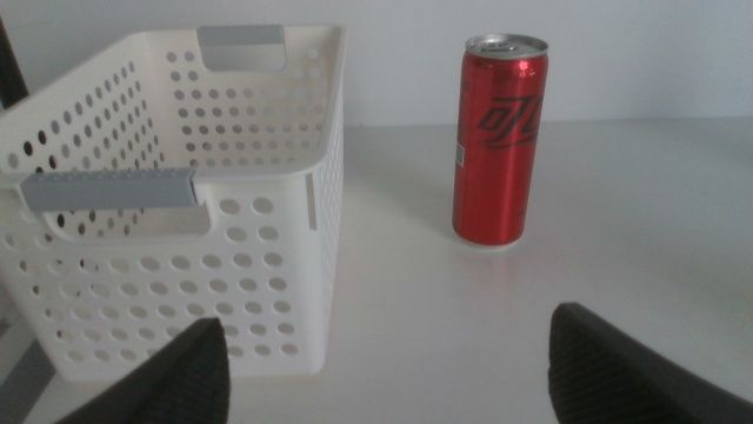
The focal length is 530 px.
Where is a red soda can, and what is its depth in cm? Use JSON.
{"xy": [502, 80], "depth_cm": 32.7}
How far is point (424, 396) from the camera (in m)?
0.294
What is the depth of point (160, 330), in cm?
28.2
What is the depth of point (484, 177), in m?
0.366
